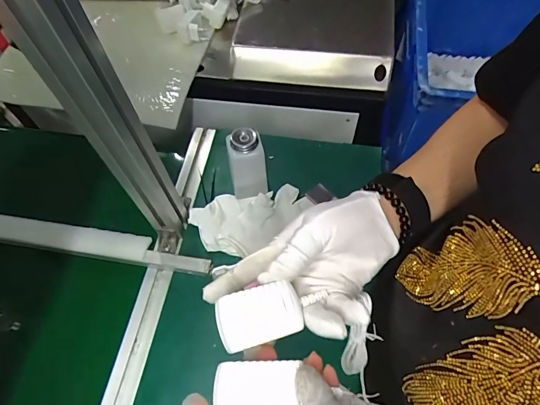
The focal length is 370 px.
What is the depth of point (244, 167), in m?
0.521
